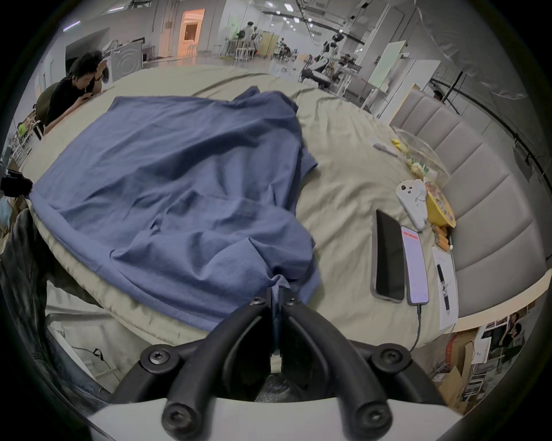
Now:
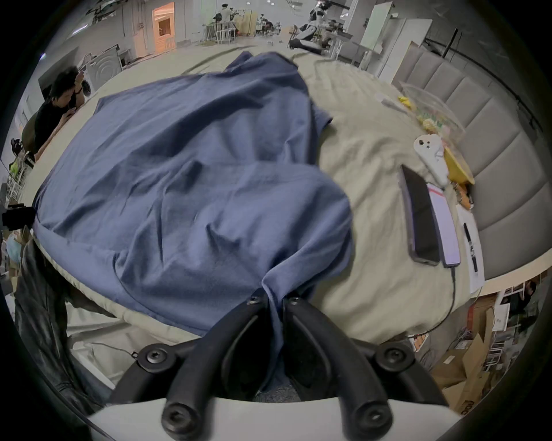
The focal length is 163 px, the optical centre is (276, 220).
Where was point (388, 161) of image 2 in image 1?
[364, 206]
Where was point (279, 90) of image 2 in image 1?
[275, 132]
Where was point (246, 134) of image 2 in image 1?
[238, 172]
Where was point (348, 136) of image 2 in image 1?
[330, 180]
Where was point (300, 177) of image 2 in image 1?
[275, 218]
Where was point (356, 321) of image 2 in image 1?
hidden
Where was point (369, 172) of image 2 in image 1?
[342, 215]
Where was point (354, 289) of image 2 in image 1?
hidden
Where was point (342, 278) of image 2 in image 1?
hidden
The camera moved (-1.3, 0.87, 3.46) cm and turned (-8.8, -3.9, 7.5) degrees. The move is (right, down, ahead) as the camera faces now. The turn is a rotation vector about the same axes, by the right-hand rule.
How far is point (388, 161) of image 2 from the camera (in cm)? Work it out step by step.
In image 1: (364, 206)
Lens distortion: too large to triangulate
Estimated depth: about 22.2 cm
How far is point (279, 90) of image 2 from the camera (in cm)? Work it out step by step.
In image 1: (275, 132)
Lens distortion: too large to triangulate
Estimated depth: about 21.6 cm
